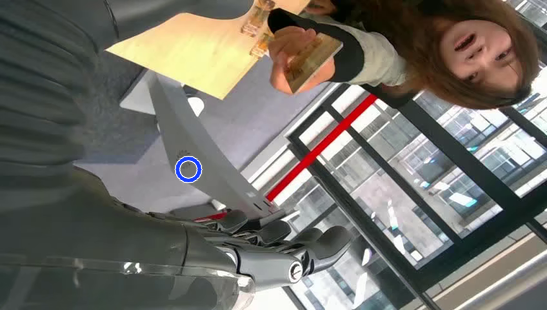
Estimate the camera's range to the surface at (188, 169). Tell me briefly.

It's 1.61 meters away.

